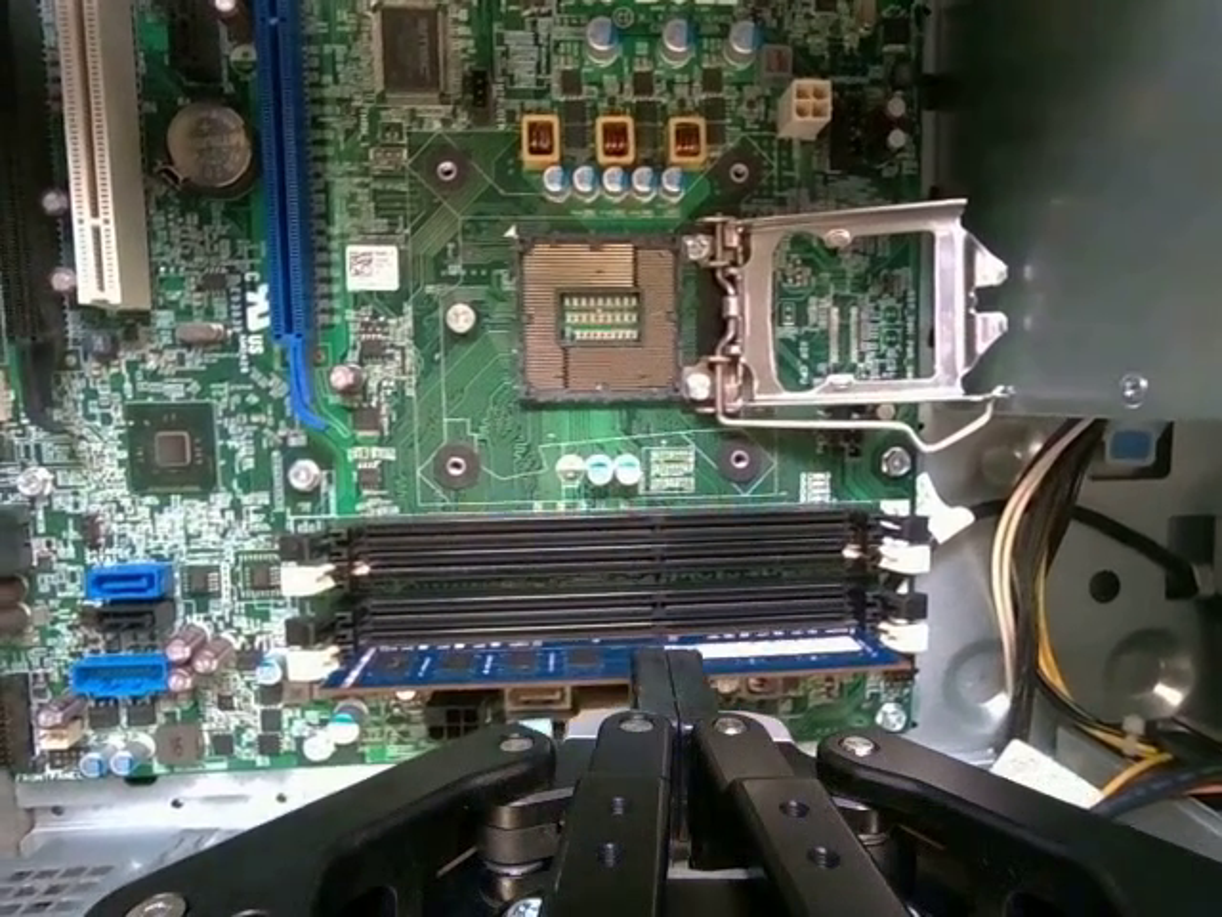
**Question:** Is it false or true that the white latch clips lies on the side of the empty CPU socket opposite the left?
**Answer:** False

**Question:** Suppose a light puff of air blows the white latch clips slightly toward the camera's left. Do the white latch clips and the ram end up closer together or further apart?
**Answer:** Further apart

